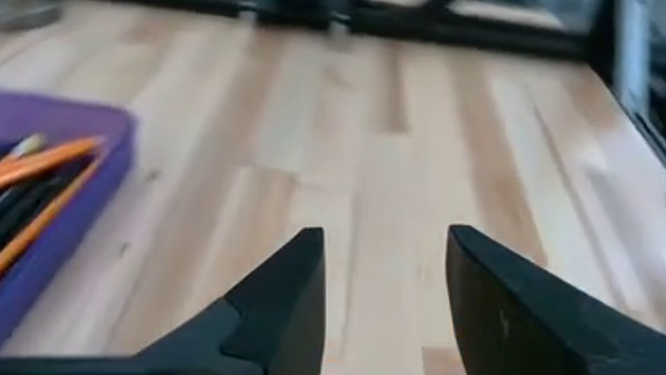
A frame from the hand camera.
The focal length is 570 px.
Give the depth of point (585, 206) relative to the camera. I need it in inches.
Close to 17.4 in.
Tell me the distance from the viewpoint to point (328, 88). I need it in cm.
Approximately 55.0 cm.
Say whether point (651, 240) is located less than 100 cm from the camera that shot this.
Yes.
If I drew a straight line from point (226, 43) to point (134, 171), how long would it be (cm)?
About 24.8 cm, straight-line.
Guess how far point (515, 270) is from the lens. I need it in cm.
That's 8.6 cm.
